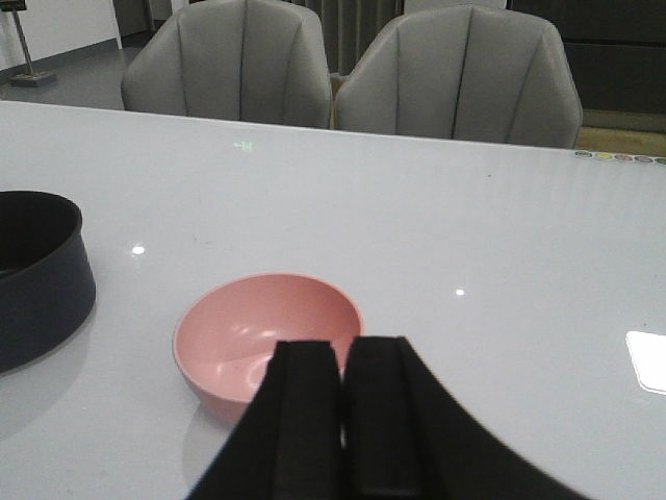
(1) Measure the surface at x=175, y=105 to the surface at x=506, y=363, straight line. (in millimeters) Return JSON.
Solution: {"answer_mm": 1010}
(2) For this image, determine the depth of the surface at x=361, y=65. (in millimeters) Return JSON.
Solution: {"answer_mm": 1074}
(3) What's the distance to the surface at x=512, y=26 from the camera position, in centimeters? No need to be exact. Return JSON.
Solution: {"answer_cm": 103}
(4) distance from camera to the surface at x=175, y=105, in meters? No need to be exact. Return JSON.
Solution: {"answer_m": 1.20}
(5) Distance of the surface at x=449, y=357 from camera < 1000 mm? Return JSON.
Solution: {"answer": true}
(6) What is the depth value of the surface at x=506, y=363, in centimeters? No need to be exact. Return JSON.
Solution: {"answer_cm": 42}
